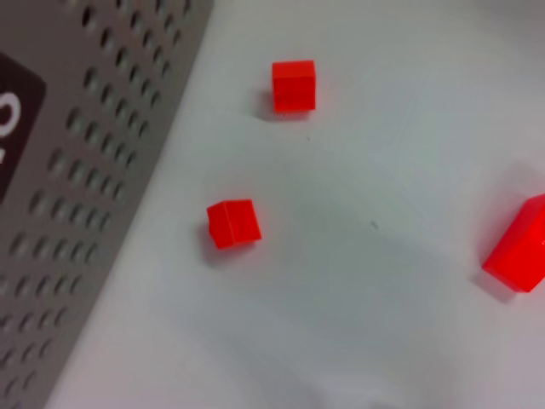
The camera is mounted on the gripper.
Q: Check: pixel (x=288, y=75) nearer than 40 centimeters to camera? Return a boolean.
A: True
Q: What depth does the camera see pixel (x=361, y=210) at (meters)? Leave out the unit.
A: 0.19
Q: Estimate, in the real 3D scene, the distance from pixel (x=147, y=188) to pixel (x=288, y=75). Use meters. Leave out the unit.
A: 0.07
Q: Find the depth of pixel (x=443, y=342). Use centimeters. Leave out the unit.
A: 19
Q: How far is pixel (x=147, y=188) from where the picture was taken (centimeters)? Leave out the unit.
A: 20
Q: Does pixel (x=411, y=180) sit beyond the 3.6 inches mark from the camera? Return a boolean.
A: True
